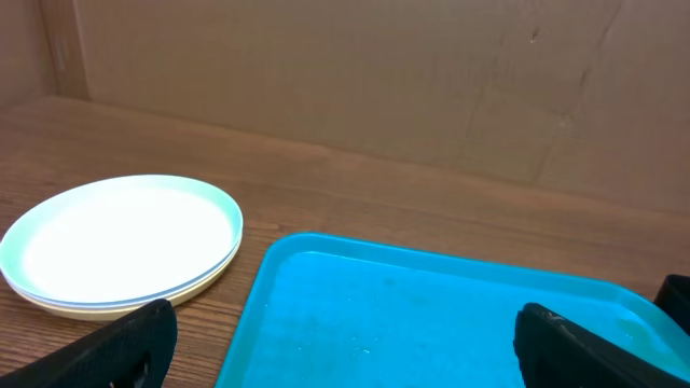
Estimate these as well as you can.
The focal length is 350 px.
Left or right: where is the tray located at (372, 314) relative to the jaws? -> right
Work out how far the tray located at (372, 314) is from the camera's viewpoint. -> about 12.1 inches
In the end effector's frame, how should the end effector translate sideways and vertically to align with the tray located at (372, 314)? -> right: 0.9 inches, down: 6.2 inches
